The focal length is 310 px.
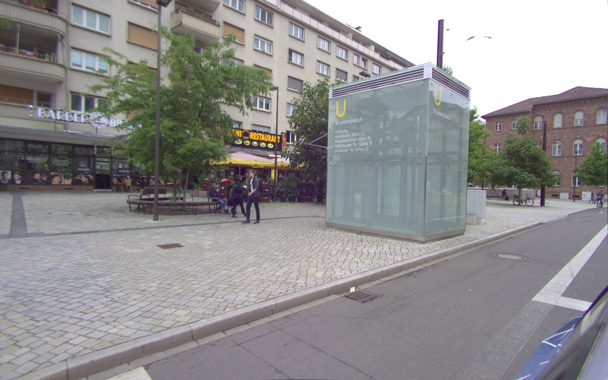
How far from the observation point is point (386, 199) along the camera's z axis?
342 inches

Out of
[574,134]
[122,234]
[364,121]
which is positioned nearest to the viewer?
[122,234]

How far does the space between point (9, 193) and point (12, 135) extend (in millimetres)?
3738

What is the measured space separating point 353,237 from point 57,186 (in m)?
20.6

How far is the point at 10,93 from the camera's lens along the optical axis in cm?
1978

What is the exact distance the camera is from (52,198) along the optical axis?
16174 mm

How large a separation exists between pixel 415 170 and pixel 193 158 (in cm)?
842

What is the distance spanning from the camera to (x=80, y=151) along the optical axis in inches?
927

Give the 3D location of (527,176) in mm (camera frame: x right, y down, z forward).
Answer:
(19744, -822, 27336)

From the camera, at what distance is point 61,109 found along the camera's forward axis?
20109mm

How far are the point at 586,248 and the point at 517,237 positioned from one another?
1.88m

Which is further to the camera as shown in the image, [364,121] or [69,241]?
[364,121]

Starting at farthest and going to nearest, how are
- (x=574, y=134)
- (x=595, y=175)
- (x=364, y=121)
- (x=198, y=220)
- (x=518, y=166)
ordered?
(x=574, y=134), (x=595, y=175), (x=518, y=166), (x=198, y=220), (x=364, y=121)

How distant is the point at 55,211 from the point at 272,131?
21.7 metres

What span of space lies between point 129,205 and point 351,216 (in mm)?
8795

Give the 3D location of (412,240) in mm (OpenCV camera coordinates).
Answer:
(2919, 1346, 8135)

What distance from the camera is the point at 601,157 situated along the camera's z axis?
4052cm

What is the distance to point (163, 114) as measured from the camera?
12965mm

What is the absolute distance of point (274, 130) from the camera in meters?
31.8

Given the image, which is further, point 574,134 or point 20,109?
point 574,134

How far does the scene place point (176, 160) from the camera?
39.2 feet

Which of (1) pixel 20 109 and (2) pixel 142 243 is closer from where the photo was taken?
(2) pixel 142 243

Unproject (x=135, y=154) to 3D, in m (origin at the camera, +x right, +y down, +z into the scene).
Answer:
(-5.86, -1.08, 11.19)
